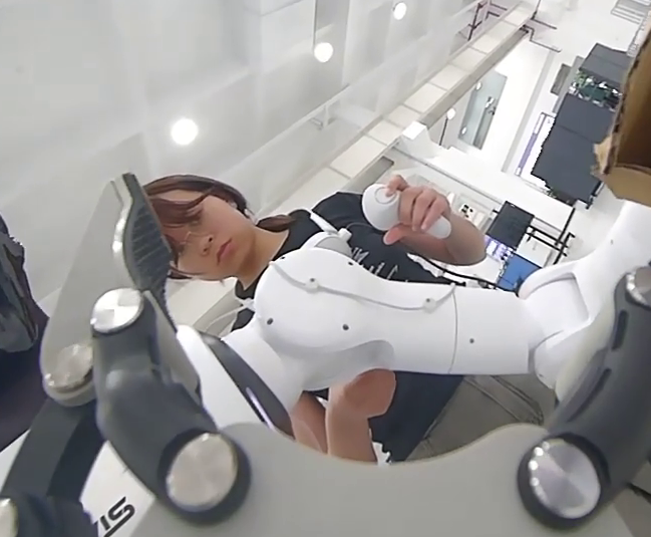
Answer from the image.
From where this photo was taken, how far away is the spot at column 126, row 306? 0.09 metres
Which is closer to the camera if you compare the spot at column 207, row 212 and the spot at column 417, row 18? the spot at column 207, row 212
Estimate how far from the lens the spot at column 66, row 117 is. 3.56 metres
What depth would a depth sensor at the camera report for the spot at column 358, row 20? 4.51 metres
